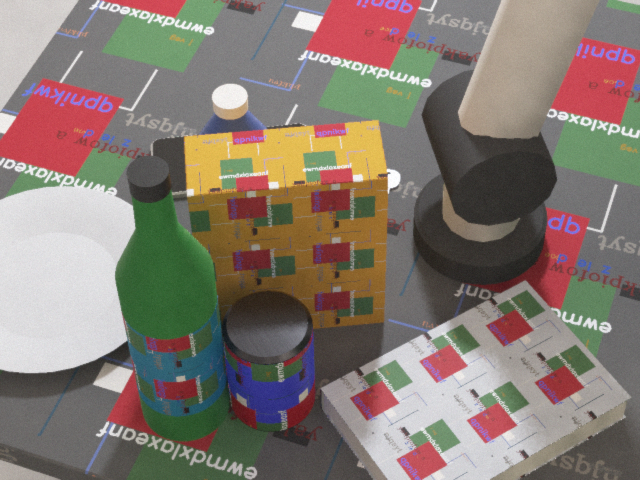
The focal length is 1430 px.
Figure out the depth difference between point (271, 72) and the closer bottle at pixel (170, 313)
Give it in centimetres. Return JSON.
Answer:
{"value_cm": 42.4}
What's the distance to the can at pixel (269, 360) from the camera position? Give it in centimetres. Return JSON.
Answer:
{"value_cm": 113.6}
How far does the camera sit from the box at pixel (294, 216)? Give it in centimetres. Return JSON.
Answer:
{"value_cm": 116.3}
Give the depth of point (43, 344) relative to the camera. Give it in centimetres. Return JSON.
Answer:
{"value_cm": 127.3}
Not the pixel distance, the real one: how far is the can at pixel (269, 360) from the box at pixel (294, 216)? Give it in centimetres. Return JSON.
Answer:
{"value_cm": 12.0}
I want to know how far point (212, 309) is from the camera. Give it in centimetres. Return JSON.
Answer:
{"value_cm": 111.0}
